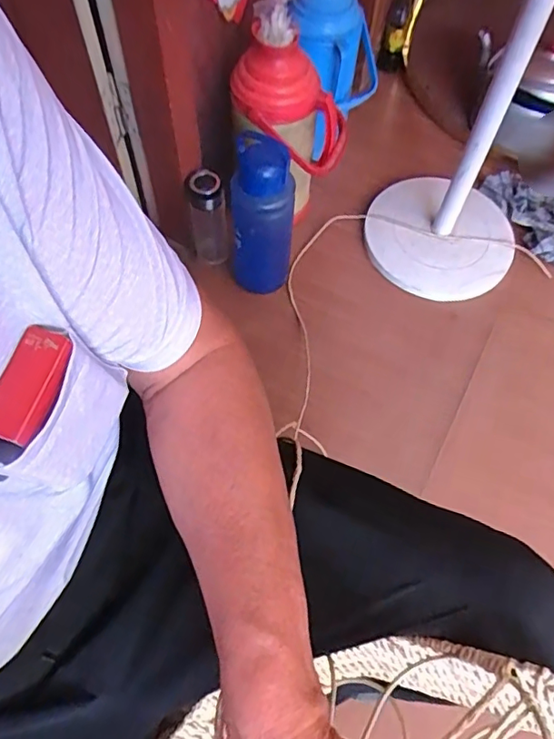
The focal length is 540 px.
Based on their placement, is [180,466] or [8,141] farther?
[180,466]

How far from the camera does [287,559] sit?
0.317 meters

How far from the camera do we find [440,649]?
371 mm

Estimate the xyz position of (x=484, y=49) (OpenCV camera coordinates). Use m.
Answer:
(0.416, -0.641, 1.084)

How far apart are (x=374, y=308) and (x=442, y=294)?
136mm

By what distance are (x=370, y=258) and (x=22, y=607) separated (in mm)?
889

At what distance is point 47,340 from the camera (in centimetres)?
26.5

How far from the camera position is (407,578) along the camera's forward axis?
379 millimetres

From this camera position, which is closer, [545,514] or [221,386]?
[221,386]

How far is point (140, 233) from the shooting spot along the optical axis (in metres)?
0.300

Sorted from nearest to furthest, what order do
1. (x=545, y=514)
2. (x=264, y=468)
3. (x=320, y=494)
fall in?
(x=264, y=468) → (x=320, y=494) → (x=545, y=514)

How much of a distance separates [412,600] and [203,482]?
0.576 ft

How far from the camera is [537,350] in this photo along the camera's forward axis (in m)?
1.007

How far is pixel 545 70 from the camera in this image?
1.061m

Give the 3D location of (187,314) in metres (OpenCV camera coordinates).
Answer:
(-0.055, -0.034, 0.333)

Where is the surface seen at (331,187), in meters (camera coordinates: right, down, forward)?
(0.114, -0.379, 1.127)

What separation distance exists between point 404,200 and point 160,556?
3.053 feet

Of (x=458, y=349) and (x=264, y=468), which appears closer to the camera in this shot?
(x=264, y=468)

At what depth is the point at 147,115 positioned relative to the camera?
2.616 feet

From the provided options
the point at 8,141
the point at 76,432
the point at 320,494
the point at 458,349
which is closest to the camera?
the point at 8,141

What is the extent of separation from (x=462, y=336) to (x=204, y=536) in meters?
0.828

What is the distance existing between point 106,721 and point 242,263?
2.353ft

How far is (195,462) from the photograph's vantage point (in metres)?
0.327
